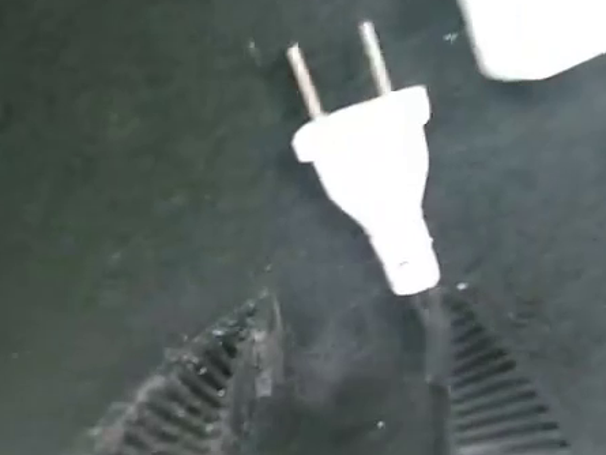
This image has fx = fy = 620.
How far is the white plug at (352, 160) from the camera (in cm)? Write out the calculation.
Actual span ≈ 2.2 cm
Edge pixels: (309, 163), (428, 156)
Apparent span = √((428 - 309)² + (163 - 156)²) = 119 px
Distance from the camera = focal length · actual span / apparent span = 620 · 2.2 / 119 = 11.5 cm
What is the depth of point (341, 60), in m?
0.12
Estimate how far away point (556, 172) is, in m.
0.13
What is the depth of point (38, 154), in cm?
11.4
